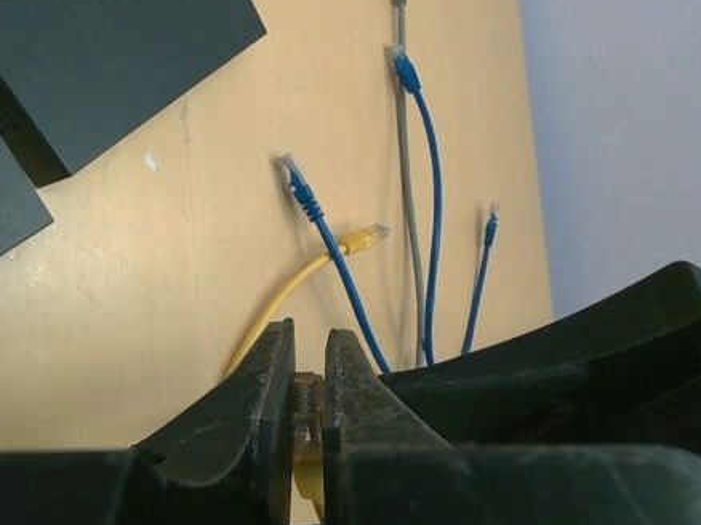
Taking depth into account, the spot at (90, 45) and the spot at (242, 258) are 134 mm apart.
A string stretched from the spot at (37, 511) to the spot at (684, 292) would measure 164 mm.
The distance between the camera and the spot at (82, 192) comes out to 264 mm.
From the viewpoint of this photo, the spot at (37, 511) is 31 mm away.
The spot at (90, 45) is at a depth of 246 mm.
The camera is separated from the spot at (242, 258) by 341 mm.
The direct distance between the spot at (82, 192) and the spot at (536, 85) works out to 715 mm.
